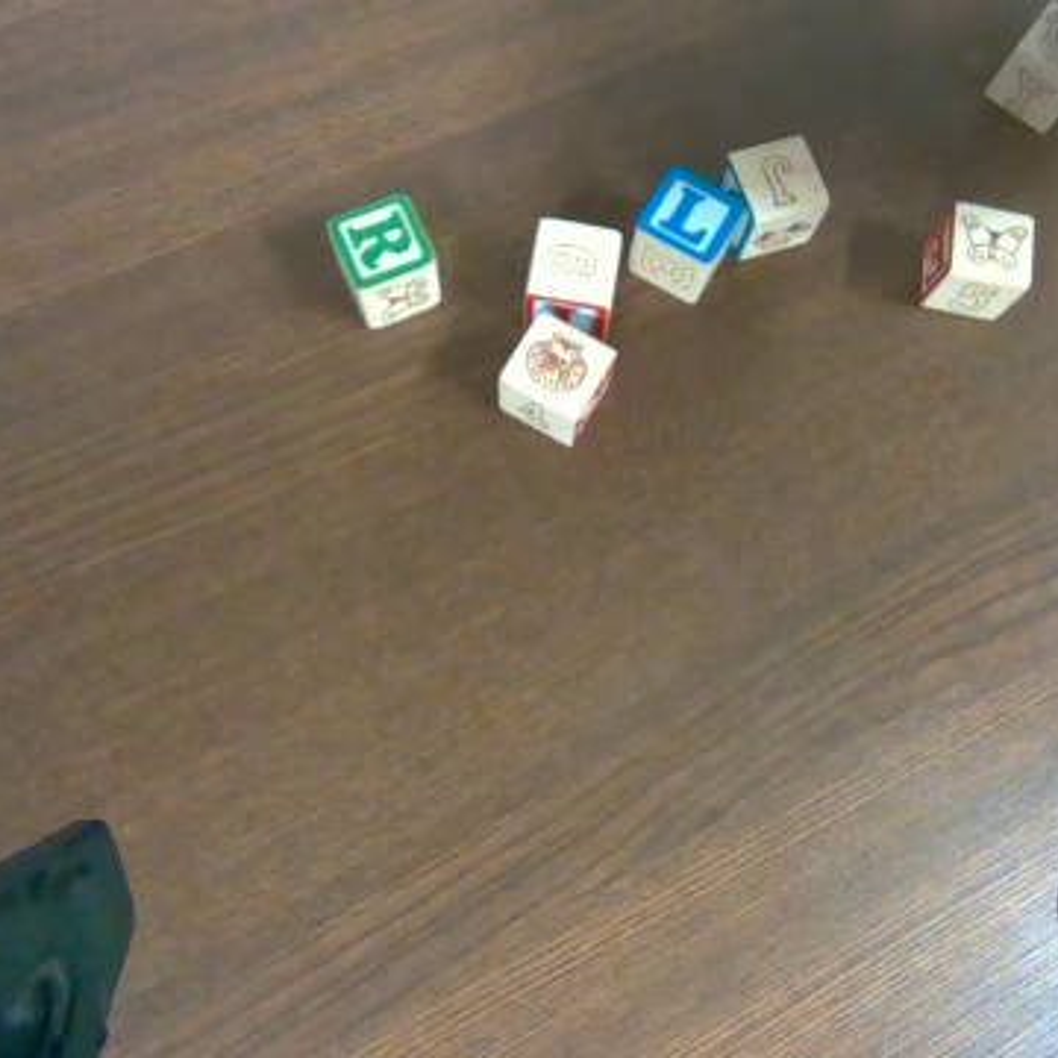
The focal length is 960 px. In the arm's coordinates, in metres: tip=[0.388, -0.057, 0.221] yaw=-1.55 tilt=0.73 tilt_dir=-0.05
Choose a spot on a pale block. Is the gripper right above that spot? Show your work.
Pale block: at (556, 377)
Spot straight below the gripper: (553, 815)
Gap right in the image ≈ -0.002 m
Gap up in the image ≈ 0.142 m
Image right, in the arm's axes = (cos(yaw), sin(yaw)) = (cos(-1.55), sin(-1.55)) = (0.021, -1.000)
Image up, in the arm's axes = (-sin(yaw), cos(yaw)) = (1.000, 0.021)
Move = gap right · image right + gap up · image up = -0.002 · (0.021, -1.000) + 0.142 · (1.000, 0.021) = (0.142, 0.005) m
Target = tip + move = (0.388, -0.057) + (0.142, 0.005) = (0.530, -0.052) m
Length of the move = √(0.142² + 0.005²) = 0.142 m
Lined up (within 0.02 m)? 0.142 ≥ 0.02, so no
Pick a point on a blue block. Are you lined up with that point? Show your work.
Blue block: at (695, 218)
Spot straight below the gripper: (553, 815)
Gap right in the image ≈ 0.045 m
Gap up in the image ≈ 0.205 m
Image right, in the arm's axes = (cos(yaw), sin(yaw)) = (cos(-1.55), sin(-1.55)) = (0.021, -1.000)
Image up, in the arm's axes = (-sin(yaw), cos(yaw)) = (1.000, 0.021)
Move = gap right · image right + gap up · image up = 0.045 · (0.021, -1.000) + 0.205 · (1.000, 0.021) = (0.206, -0.041) m
Target = tip + move = (0.388, -0.057) + (0.206, -0.041) = (0.594, -0.098) m
Length of the move = √(0.206² + (-0.041)²) = 0.210 m
Lined up (within 0.02 m)? 0.210 ≥ 0.02, so no
